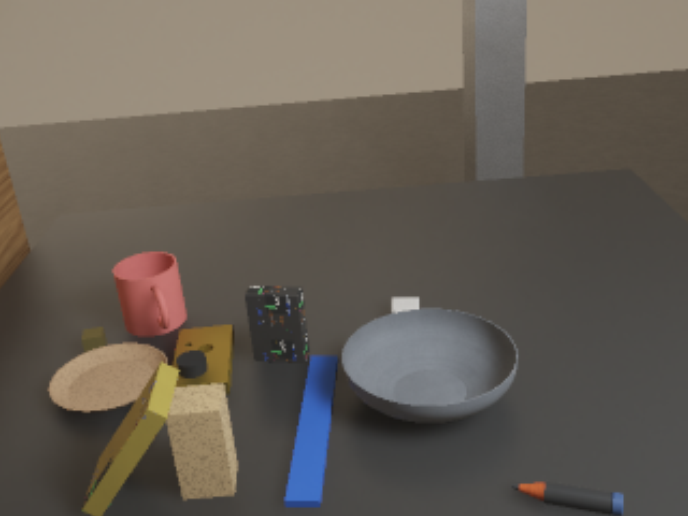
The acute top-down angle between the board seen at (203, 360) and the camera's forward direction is 3 degrees.
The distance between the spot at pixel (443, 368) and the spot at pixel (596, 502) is 0.243 metres.
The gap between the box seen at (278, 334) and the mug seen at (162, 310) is 0.112 metres.
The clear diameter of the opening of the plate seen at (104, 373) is 0.130 metres.
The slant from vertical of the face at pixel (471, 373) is 68 degrees.
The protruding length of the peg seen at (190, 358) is 0.016 metres.
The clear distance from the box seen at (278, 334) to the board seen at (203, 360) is 0.026 metres.
